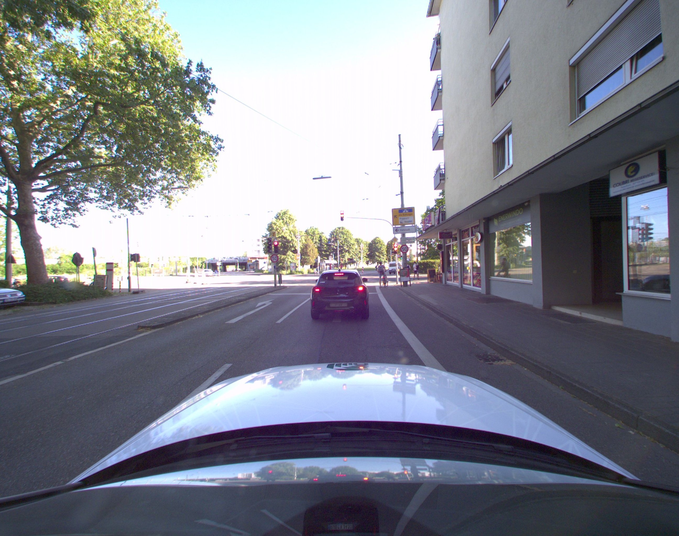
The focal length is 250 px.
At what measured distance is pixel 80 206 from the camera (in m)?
17.2

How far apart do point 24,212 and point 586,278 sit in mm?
25594

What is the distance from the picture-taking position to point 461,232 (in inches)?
535

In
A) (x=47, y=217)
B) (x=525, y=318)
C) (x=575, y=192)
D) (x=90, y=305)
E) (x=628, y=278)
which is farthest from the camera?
(x=47, y=217)

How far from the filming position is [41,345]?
16.8ft

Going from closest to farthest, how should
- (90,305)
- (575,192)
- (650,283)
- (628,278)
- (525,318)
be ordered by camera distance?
(650,283)
(628,278)
(525,318)
(575,192)
(90,305)

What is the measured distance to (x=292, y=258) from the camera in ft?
203

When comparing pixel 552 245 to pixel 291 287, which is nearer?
pixel 552 245

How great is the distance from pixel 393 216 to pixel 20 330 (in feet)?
55.6

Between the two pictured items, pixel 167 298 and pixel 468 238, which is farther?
pixel 167 298

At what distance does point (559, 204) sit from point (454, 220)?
4116mm

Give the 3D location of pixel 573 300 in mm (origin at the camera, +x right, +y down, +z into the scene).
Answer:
(6265, 911, 6953)

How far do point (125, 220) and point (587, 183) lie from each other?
26295 millimetres

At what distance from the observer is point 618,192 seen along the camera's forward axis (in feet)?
15.7

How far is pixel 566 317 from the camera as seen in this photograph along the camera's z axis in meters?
5.92

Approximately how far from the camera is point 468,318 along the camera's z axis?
21.3ft

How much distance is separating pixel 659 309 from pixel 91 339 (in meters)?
11.0

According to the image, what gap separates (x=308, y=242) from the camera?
6451cm

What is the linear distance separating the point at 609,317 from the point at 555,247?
2.34m

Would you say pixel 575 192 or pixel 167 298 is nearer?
pixel 575 192

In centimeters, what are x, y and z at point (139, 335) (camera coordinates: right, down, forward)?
(-463, 155, 576)

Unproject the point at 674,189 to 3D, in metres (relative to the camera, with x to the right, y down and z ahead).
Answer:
(5.10, -1.17, 3.92)

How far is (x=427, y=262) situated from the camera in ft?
119
